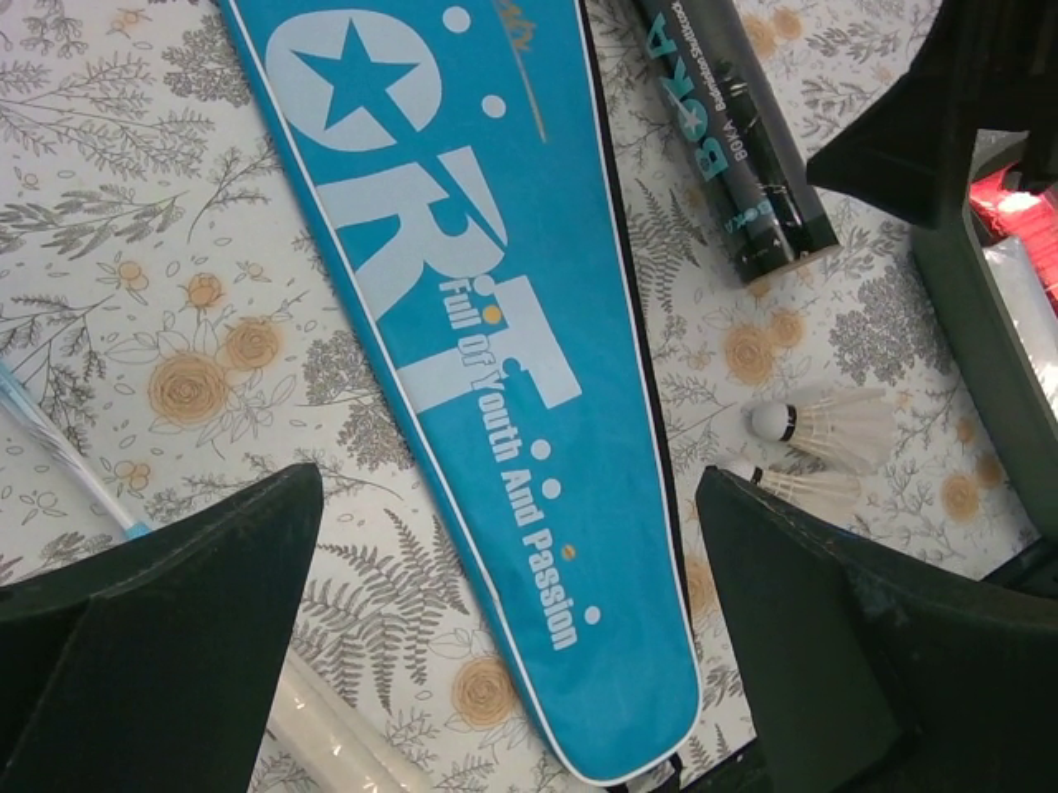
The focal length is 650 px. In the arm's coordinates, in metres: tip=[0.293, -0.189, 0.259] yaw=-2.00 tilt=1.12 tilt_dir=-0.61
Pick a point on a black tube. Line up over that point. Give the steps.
Black tube: pixel (772, 222)
Going straight down, the gripper lands at: (372, 515)
Offset right in the picture ≈ 0.240 m
Offset up in the picture ≈ 0.190 m
Picture right, in the arm's axes = (cos(yaw), sin(yaw)) = (cos(-2.00), sin(-2.00)) = (-0.416, -0.909)
Picture up, in the arm's axes = (-sin(yaw), cos(yaw)) = (0.909, -0.416)
Move = offset right * picture right + offset up * picture up = 0.240 * (-0.416, -0.909) + 0.190 * (0.909, -0.416) = (0.073, -0.297) m
Target = tip + move = (0.293, -0.189) + (0.073, -0.297) = (0.366, -0.486) m
Length of the move = sqrt(0.073^2 + (-0.297)^2) = 0.306 m
Already lined up (within 0.02 m)? 0.306 >= 0.02, so no
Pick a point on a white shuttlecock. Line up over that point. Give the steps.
White shuttlecock: pixel (847, 428)
Going straight down, the gripper lands at: (372, 515)
Offset right in the picture ≈ 0.295 m
Offset up in the picture ≈ 0.057 m
Picture right, in the arm's axes = (cos(yaw), sin(yaw)) = (cos(-2.00), sin(-2.00)) = (-0.416, -0.909)
Picture up, in the arm's axes = (-sin(yaw), cos(yaw)) = (0.909, -0.416)
Move = offset right * picture right + offset up * picture up = 0.295 * (-0.416, -0.909) + 0.057 * (0.909, -0.416) = (-0.071, -0.292) m
Target = tip + move = (0.293, -0.189) + (-0.071, -0.292) = (0.222, -0.481) m
Length of the move = sqrt((-0.071)^2 + (-0.292)^2) = 0.301 m
Already lined up (within 0.02 m)? 0.301 >= 0.02, so no
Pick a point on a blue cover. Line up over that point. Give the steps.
Blue cover: pixel (438, 128)
Going straight down, the gripper lands at: (372, 515)
Offset right in the picture ≈ 0.025 m
Offset up in the picture ≈ 0.236 m
Picture right, in the arm's axes = (cos(yaw), sin(yaw)) = (cos(-2.00), sin(-2.00)) = (-0.416, -0.909)
Picture up, in the arm's axes = (-sin(yaw), cos(yaw)) = (0.909, -0.416)
Move = offset right * picture right + offset up * picture up = 0.025 * (-0.416, -0.909) + 0.236 * (0.909, -0.416) = (0.204, -0.121) m
Target = tip + move = (0.293, -0.189) + (0.204, -0.121) = (0.497, -0.310) m
Length of the move = sqrt(0.204^2 + (-0.121)^2) = 0.237 m
Already lined up (within 0.02 m)? 0.237 >= 0.02, so no
